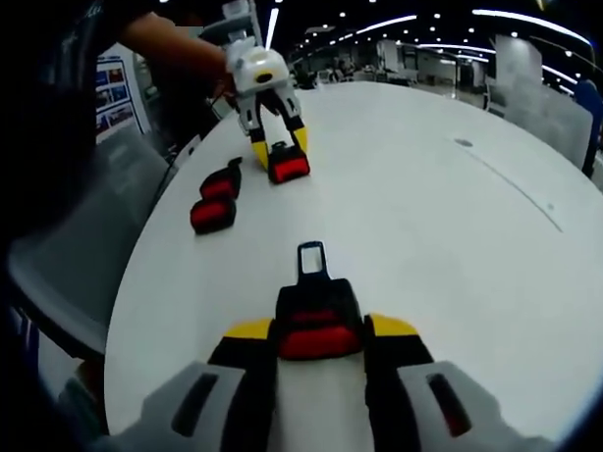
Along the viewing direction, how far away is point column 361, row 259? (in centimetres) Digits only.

15.8

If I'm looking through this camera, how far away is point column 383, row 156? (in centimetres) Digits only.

27.9

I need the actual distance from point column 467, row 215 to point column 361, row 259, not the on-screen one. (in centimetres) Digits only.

13.1

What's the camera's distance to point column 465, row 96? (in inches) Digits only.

122.7

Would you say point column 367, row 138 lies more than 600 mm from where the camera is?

no

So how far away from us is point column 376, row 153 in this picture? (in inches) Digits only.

11.5

